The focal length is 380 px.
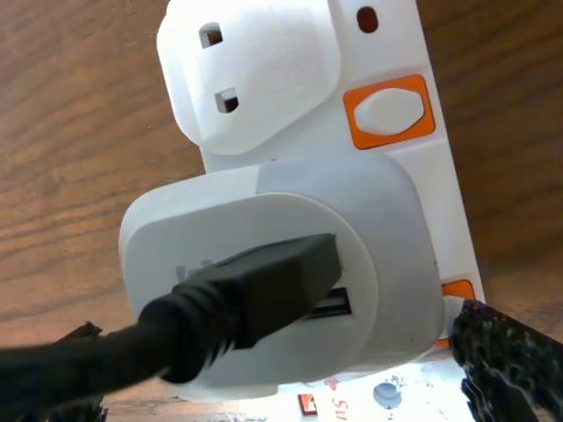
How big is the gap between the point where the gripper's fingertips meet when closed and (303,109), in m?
0.061

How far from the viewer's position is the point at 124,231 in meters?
0.084

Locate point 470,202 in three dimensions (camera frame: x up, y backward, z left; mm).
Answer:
(3, -116, -57)

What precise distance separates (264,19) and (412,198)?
0.196 feet

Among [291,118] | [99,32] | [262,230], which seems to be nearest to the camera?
[262,230]

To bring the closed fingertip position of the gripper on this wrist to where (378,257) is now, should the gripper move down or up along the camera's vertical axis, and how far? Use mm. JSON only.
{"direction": "up", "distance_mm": 26}

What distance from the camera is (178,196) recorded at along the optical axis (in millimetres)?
79

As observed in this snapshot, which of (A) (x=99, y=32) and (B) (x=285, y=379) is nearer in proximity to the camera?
(B) (x=285, y=379)

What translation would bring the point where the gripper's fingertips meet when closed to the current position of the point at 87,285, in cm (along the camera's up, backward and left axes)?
(0.3, -6.0, 7.7)

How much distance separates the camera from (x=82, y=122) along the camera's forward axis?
0.147 metres

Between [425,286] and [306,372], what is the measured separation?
0.027 meters

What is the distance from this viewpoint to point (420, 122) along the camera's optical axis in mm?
97

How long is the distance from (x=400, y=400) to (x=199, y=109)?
0.095 m

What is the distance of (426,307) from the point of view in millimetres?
69

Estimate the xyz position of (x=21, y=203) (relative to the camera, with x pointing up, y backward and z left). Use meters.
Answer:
(0.003, -0.160, 0.113)

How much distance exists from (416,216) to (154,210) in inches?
2.06

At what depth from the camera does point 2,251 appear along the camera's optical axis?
6.51 inches

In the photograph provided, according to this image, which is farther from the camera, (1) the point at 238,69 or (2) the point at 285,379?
(1) the point at 238,69

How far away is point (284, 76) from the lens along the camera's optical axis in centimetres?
9.6

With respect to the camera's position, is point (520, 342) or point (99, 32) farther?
point (99, 32)

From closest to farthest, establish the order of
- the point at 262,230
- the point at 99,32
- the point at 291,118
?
the point at 262,230 → the point at 291,118 → the point at 99,32

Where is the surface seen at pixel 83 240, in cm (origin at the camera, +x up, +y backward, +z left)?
(-1.2, -15.3, 8.2)

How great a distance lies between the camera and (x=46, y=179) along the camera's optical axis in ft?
0.509

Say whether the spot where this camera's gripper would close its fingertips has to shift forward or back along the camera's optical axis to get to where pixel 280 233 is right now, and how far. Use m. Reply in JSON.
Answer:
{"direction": "back", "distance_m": 0.026}

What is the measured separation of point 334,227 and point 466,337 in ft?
0.186

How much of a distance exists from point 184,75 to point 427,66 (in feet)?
0.207

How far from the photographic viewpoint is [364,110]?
0.314 feet
